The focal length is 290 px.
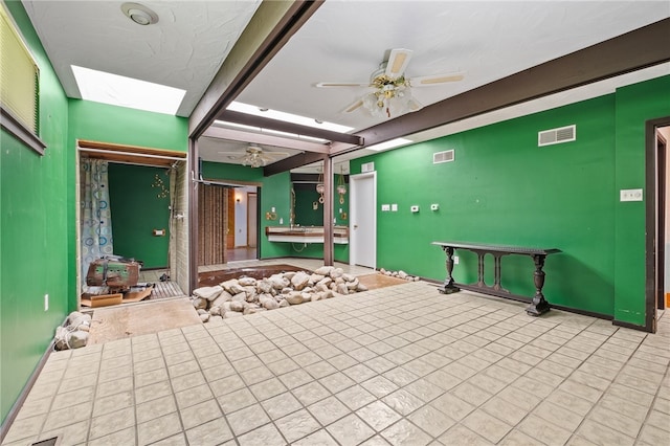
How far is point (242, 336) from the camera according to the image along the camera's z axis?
2.89 metres

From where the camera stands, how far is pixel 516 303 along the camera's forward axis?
4012 millimetres

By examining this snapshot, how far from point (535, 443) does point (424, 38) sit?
2841mm

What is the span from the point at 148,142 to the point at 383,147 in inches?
162

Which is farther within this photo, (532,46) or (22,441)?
(532,46)

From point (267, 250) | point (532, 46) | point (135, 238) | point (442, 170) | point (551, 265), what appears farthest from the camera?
point (267, 250)

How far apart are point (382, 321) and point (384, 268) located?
3086 mm

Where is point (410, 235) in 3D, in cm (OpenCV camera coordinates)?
(151, 24, 574)

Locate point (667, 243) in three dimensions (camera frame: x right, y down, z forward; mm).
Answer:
(4650, 286, 4047)

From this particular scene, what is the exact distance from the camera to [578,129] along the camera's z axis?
357cm

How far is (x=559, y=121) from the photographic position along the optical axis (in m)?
3.73

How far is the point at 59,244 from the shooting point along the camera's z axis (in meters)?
2.93

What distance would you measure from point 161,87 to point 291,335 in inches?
119

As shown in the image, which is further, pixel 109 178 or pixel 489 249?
pixel 109 178

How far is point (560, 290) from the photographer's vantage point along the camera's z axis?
3725 mm

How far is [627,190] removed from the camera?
3.10 meters

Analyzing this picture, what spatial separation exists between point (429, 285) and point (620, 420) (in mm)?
3388

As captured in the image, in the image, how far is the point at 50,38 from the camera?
7.50ft

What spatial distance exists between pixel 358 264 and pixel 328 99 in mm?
4442

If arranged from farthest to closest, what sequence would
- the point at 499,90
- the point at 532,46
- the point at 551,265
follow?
1. the point at 551,265
2. the point at 499,90
3. the point at 532,46

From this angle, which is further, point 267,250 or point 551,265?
point 267,250

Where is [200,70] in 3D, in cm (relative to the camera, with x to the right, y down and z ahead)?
(-130, -147, 279)

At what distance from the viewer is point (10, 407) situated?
169cm
